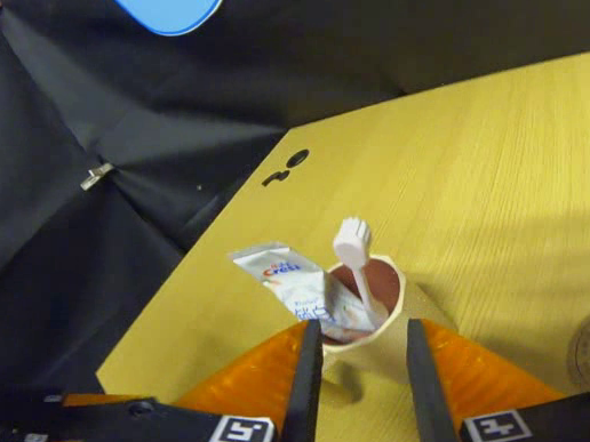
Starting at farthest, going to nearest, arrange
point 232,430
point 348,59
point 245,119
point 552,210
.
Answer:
point 245,119, point 348,59, point 552,210, point 232,430

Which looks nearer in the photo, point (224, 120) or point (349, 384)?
point (349, 384)

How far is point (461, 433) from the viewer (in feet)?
0.235

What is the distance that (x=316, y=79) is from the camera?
0.607 m

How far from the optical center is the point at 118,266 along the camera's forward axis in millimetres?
1026

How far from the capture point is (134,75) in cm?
72.2

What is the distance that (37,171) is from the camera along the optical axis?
2.718 feet

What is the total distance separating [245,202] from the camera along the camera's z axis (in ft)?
2.293

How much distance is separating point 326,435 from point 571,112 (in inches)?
16.97

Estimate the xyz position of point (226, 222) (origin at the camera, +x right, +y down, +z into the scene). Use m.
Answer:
(-0.129, 0.005, 0.692)

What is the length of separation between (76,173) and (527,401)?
1095mm

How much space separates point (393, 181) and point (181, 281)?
0.428 m

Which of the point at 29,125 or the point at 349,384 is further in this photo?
the point at 29,125

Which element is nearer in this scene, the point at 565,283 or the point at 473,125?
the point at 565,283

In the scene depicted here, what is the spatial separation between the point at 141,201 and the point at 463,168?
90.7 centimetres

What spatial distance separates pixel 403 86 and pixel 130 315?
1047mm

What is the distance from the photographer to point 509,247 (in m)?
0.264

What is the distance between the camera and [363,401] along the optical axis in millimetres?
251

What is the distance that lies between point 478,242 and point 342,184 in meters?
0.255

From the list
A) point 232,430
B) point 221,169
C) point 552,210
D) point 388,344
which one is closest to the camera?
point 232,430

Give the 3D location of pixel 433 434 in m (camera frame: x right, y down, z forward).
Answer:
(0.033, 0.067, 0.078)

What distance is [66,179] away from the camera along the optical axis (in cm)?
89.1

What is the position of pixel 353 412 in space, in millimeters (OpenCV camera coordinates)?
(38, 171, 248)
